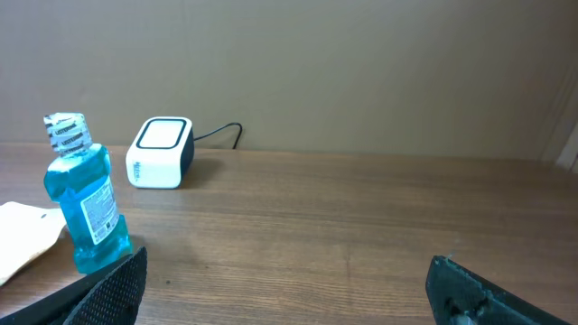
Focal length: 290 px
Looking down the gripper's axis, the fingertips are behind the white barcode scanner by 14 in.
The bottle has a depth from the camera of 11 in.
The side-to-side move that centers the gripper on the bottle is 8 in left.
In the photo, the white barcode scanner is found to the left of the gripper.
